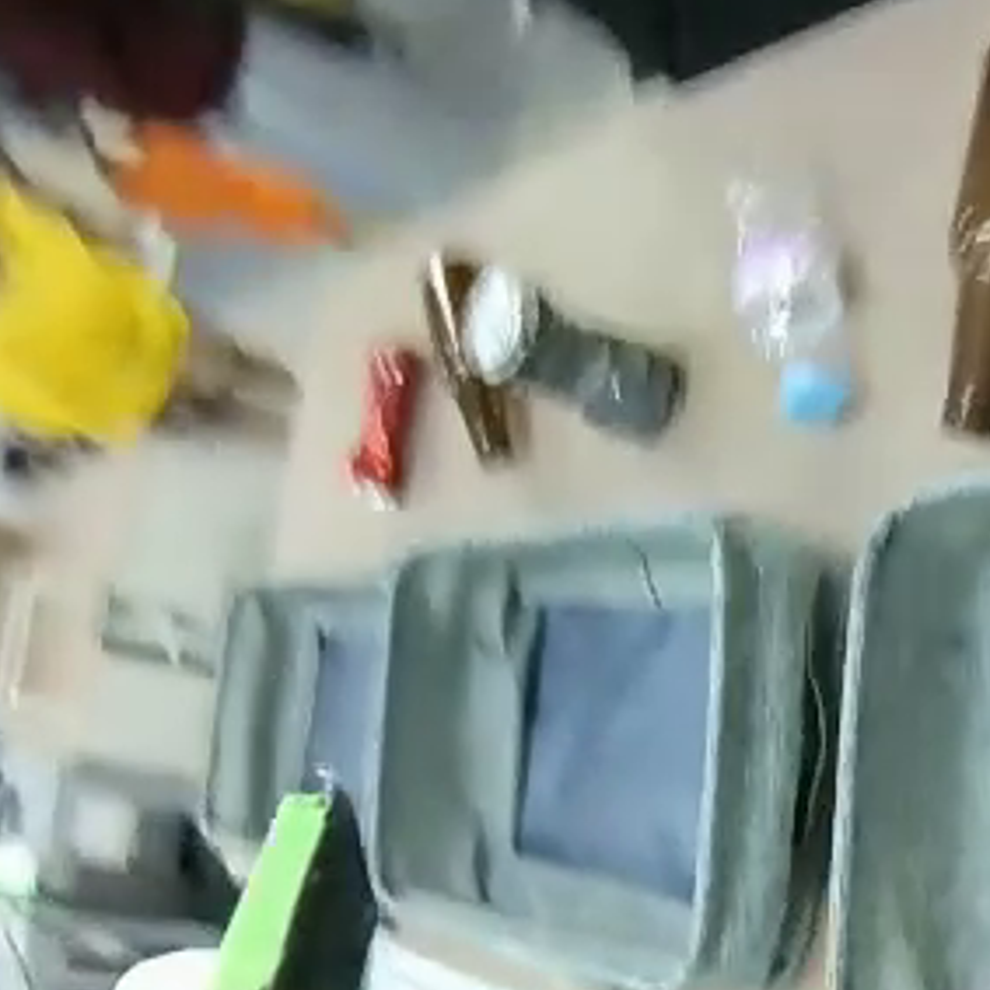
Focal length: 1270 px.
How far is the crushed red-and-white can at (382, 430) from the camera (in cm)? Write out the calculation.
Actual size ≈ 11.9 cm
Endpoints: (372, 493), (396, 348)
Apparent size = √((396 - 372)² + (493 - 348)²) = 147 px
Depth = focal length × actual size / apparent size = 1270 × 11.9 / 147 = 102.8 cm
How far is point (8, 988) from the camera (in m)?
2.048
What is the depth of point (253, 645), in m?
1.032
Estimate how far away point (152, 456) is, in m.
2.556
